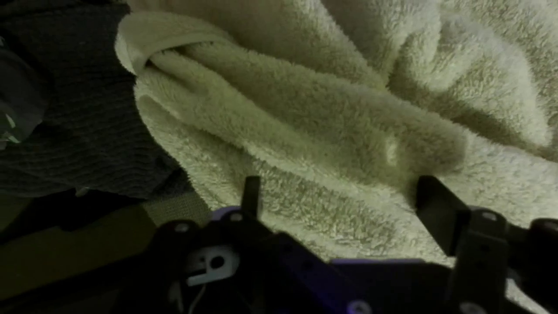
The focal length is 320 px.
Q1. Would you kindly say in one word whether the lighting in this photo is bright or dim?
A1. Dim

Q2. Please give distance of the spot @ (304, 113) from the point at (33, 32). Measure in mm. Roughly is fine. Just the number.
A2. 497

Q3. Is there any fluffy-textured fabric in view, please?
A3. Yes, there is

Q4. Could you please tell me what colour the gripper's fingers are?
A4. Black

